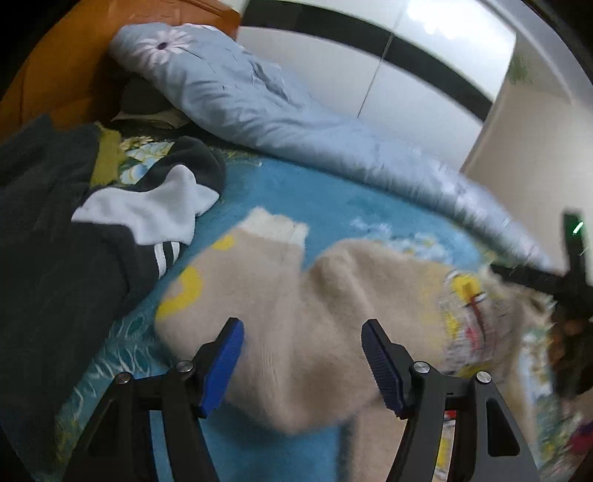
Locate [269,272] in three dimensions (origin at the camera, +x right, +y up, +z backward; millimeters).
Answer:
(-26, -11, -195)

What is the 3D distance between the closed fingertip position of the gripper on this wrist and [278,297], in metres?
0.05

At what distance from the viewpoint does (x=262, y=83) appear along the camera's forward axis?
541 millimetres

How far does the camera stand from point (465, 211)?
0.48 m

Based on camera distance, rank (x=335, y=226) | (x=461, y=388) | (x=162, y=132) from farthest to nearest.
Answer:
(x=162, y=132) > (x=335, y=226) > (x=461, y=388)

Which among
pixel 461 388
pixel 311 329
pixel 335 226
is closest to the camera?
pixel 461 388

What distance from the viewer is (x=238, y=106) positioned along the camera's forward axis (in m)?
0.39

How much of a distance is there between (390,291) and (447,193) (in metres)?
0.47

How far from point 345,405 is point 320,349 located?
0.139 feet

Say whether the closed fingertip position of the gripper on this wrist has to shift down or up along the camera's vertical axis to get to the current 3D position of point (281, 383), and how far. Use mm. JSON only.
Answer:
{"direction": "down", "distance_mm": 42}

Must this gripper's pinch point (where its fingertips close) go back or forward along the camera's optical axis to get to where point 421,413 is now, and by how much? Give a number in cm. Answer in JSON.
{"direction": "back", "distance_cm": 8.1}

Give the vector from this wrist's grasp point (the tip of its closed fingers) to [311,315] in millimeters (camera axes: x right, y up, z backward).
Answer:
(9, -7, -34)

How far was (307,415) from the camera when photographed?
11.7 centimetres

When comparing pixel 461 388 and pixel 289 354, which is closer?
pixel 461 388

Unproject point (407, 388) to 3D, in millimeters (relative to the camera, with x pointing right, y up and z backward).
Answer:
(38, -46, -65)

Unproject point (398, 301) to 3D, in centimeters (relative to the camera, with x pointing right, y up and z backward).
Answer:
(8.5, -3.6, -18.1)

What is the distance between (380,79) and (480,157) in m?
2.52

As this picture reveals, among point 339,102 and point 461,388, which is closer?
point 461,388

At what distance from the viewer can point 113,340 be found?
0.422 feet

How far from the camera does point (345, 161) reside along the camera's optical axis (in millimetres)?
444

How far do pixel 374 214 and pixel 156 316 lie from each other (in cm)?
36.9

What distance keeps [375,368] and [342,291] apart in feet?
0.29

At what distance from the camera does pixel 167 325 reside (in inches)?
5.40

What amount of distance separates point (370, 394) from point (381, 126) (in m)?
1.75

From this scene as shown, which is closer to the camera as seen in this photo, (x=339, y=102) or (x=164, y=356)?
(x=164, y=356)

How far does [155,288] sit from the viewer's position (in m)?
0.18

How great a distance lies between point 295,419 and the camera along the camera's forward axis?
114mm
